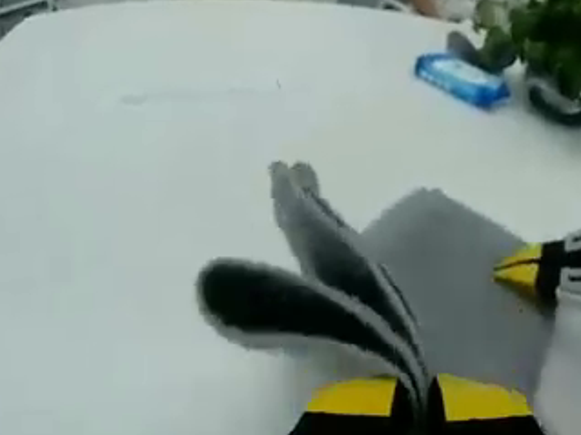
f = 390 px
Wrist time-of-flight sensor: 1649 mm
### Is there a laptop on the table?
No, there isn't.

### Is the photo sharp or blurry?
The photo is rather blurry, with soft edges and little fine detail.

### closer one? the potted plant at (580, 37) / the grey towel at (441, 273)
the grey towel

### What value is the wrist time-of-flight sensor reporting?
The wrist time-of-flight sensor is reporting 1649 mm.

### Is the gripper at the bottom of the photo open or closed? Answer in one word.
Closed

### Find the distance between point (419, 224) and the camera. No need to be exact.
approximately 36 cm

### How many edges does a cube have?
Twelve edges

